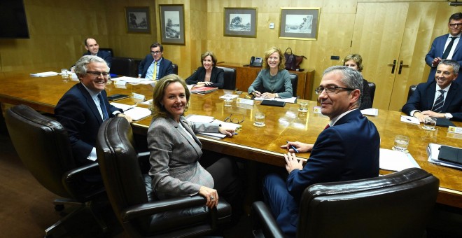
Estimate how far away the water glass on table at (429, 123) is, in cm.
216.0
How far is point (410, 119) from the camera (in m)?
2.32
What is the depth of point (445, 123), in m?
2.20
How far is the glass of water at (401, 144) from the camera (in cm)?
171.5
